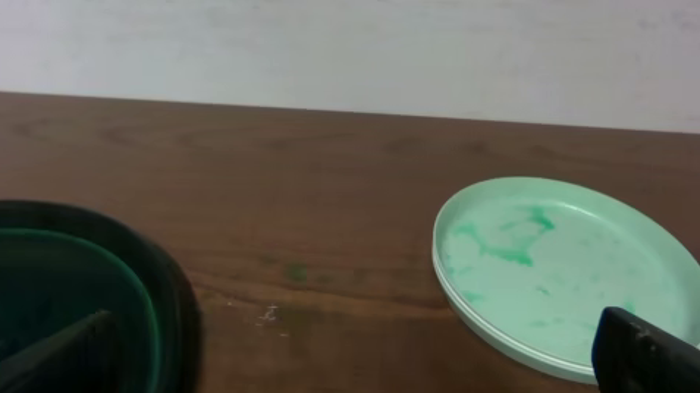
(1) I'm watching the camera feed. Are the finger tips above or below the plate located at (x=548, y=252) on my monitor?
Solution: In the shot, the finger tips are below the plate located at (x=548, y=252).
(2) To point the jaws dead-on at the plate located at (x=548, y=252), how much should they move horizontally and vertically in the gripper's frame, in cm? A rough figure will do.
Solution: It's 15cm to the right and 13cm down in the gripper's frame.
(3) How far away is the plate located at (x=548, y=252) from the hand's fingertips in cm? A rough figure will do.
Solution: About 31cm from the plate located at (x=548, y=252).
